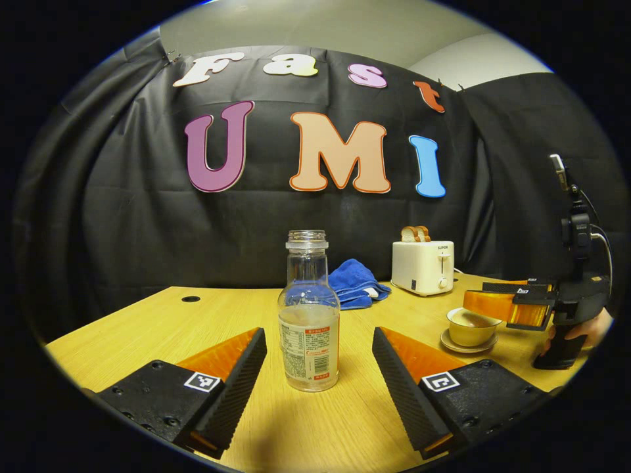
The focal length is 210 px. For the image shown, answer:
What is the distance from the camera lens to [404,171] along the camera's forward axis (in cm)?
67.8

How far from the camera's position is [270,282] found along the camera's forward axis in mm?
621

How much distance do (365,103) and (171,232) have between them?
877mm

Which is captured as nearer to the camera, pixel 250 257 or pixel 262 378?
pixel 262 378

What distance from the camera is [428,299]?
1.535ft

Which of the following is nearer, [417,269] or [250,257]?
[417,269]

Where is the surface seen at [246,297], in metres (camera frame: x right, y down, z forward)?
(-0.189, 0.189, 0.531)

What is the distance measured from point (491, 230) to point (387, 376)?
3.108 ft

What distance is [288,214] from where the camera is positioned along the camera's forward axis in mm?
618

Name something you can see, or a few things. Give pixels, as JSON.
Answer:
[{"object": "water bottle", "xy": [309, 315]}]

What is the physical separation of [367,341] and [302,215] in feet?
1.443

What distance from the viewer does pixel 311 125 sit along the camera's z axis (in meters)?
0.609

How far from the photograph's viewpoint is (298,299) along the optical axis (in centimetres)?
17.3

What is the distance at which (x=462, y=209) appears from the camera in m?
0.704

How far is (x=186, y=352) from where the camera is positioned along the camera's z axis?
22.5 centimetres

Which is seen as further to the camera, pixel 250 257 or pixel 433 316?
pixel 250 257

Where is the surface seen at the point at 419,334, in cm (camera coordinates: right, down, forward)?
(17.3, 18.6, 28.5)

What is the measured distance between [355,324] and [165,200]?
694 millimetres
